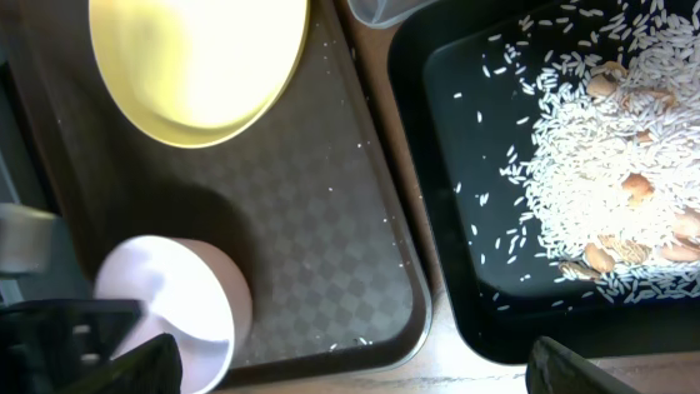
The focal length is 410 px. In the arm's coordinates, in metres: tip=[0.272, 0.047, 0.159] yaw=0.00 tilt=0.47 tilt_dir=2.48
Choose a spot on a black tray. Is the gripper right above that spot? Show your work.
Black tray: at (443, 45)
Going straight down, the gripper lands at: (445, 250)
Error right in the image ~ -0.009 m
Error up in the image ~ 0.115 m
Image right, in the arm's axes = (cos(yaw), sin(yaw)) = (cos(0.00), sin(0.00)) = (1.000, 0.000)
Image up, in the arm's axes = (-sin(yaw), cos(yaw)) = (0.000, 1.000)
Move = error right * image right + error up * image up = -0.009 * (1.000, 0.000) + 0.115 * (0.000, 1.000) = (-0.009, 0.115) m
New position = tip + move = (0.272, 0.047) + (-0.009, 0.115) = (0.263, 0.162) m
Distance to move = sqrt((-0.009)**2 + 0.115**2) = 0.115 m
Lined up (within 0.02 m)? 0.115 >= 0.02, so no
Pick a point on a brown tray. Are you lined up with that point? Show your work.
Brown tray: at (281, 194)
Going straight down, the gripper lands at: (445, 250)
Error right in the image ~ -0.119 m
Error up in the image ~ 0.026 m
Image right, in the arm's axes = (cos(yaw), sin(yaw)) = (cos(0.00), sin(0.00)) = (1.000, 0.000)
Image up, in the arm's axes = (-sin(yaw), cos(yaw)) = (0.000, 1.000)
Move = error right * image right + error up * image up = -0.119 * (1.000, 0.000) + 0.026 * (0.000, 1.000) = (-0.119, 0.026) m
New position = tip + move = (0.272, 0.047) + (-0.119, 0.026) = (0.153, 0.073) m
Distance to move = sqrt((-0.119)**2 + 0.026**2) = 0.122 m
Lined up (within 0.02 m)? 0.122 >= 0.02, so no
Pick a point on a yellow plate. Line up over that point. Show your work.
Yellow plate: at (198, 56)
Going straight down, the gripper lands at: (445, 250)
Error right in the image ~ -0.185 m
Error up in the image ~ 0.125 m
Image right, in the arm's axes = (cos(yaw), sin(yaw)) = (cos(0.00), sin(0.00)) = (1.000, 0.000)
Image up, in the arm's axes = (-sin(yaw), cos(yaw)) = (0.000, 1.000)
Move = error right * image right + error up * image up = -0.185 * (1.000, 0.000) + 0.125 * (0.000, 1.000) = (-0.185, 0.125) m
New position = tip + move = (0.272, 0.047) + (-0.185, 0.125) = (0.087, 0.172) m
Distance to move = sqrt((-0.185)**2 + 0.125**2) = 0.223 m
Already lined up (within 0.02 m)? 0.223 >= 0.02, so no
